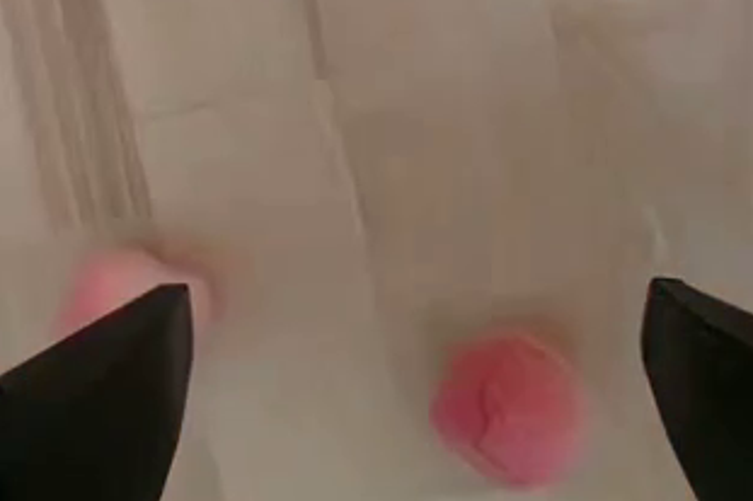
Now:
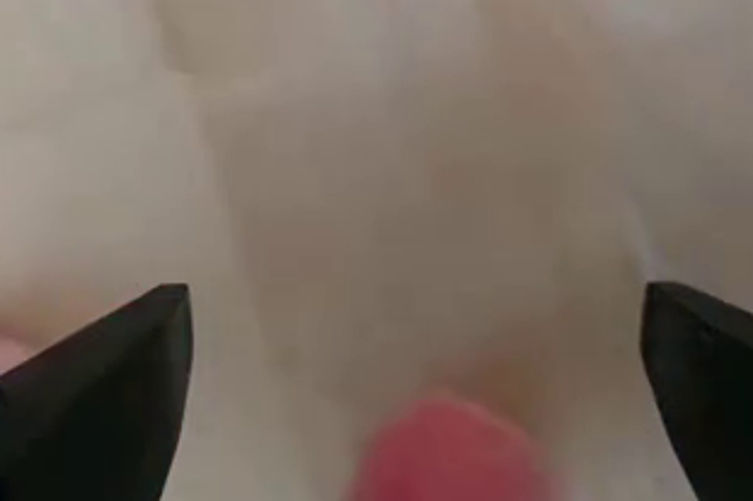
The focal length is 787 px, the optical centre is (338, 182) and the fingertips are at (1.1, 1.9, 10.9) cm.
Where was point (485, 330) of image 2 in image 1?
[540, 286]
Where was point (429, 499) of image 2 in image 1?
[501, 402]
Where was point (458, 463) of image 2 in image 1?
[522, 379]
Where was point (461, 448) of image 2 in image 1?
[523, 369]
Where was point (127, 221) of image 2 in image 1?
[272, 185]
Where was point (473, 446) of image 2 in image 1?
[529, 369]
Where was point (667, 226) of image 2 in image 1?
[674, 221]
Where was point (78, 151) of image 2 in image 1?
[239, 130]
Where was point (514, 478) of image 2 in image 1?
[560, 393]
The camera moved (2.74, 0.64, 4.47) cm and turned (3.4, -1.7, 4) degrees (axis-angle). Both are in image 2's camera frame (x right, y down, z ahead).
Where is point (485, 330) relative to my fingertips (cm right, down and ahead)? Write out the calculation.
Same point in image 1: (540, 286)
Lens distortion: small
With the camera's turn undone = (540, 286) rotated by (-3.4, 1.7, -4) degrees = (576, 319)
Parallax in x = 576 - 485 = 91 px
Pixels from centre = 576 - 338 = 238 px
Depth = (focal length · move right - pixels from centre · move ahead) / parallax = (787 · 2.74 - 238 · 4.47) / 91 = (2156.38 - 1063.86) / 91 = 1092.52 / 91 = 12.0 cm
Right of the camera = (x - centre x) · depth / focal length = (485 - 338) · 12.0 / 787 = 2.2 cm
Down from the camera = (y - centre y) · depth / focal length = (330 - 182) · 12.0 / 787 = 2.3 cm
Offset = (right, down, depth) - fingertips = (2.2, 2.3, 12.0) - (1.1, 1.9, 10.9) = (1.1, 0.4, 1.1) cm
Is that point where the fingertips would close? maybe
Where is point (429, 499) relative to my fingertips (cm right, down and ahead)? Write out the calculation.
Same point in image 1: (501, 402)
Lens distortion: small
With the camera's turn undone = (501, 402) rotated by (-3.4, 1.7, -4) degrees = (546, 442)
Parallax in x = 546 - 429 = 117 px
Pixels from centre = 546 - 338 = 208 px
Depth = (focal length · move right - pixels from centre · move ahead) / parallax = (787 · 2.74 - 208 · 4.47) / 117 = (2156.38 - 929.76) / 117 = 1226.62 / 117 = 10.5 cm
Right of the camera = (x - centre x) · depth / focal length = (429 - 338) · 10.5 / 787 = 1.2 cm
Down from the camera = (y - centre y) · depth / focal length = (499 - 182) · 10.5 / 787 = 4.2 cm
Offset = (right, down, depth) - fingertips = (1.2, 4.2, 10.5) - (1.1, 1.9, 10.9) = (0.1, 2.3, -0.4) cm
Is that point where the fingertips would close? no
